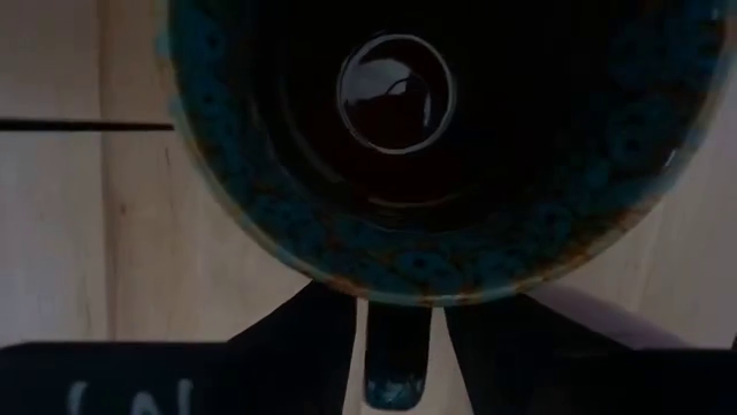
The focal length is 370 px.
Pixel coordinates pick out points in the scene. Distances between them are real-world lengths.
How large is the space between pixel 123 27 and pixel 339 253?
0.165 meters

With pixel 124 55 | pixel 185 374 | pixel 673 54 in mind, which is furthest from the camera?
pixel 124 55

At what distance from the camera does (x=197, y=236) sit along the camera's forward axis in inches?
7.15

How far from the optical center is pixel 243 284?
186 mm

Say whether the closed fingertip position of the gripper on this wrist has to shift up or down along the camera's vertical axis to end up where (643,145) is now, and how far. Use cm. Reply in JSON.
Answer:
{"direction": "up", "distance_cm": 3.0}

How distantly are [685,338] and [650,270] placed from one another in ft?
0.149

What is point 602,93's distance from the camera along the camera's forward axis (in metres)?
0.077

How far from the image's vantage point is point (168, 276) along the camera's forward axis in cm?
18.5

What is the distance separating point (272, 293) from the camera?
188mm

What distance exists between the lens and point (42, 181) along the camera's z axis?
175 mm

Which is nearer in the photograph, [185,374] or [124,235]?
[185,374]

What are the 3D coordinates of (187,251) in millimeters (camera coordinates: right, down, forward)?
(-91, 20, 183)

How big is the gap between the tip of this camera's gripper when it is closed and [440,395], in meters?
0.121

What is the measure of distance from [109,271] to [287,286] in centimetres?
8.8

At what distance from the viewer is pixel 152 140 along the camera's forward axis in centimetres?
17.2

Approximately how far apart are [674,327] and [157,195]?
0.892 feet

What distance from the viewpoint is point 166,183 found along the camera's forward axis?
0.579ft

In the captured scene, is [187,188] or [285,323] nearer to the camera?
[285,323]

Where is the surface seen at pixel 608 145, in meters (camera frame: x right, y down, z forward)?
(0.046, -0.013, 0.072)

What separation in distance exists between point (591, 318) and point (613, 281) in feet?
0.072

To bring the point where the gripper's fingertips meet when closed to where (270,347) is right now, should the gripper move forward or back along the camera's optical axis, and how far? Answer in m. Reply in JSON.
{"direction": "back", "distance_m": 0.051}

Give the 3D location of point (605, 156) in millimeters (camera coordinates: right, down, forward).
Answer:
(45, -11, 72)

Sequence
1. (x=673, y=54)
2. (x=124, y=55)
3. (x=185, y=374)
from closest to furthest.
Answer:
(x=185, y=374) < (x=673, y=54) < (x=124, y=55)

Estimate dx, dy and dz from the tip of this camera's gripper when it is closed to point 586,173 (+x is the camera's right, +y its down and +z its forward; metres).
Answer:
(0.033, -0.027, -0.035)

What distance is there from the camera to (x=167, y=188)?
177mm

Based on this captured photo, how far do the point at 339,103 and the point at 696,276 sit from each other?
0.202 m
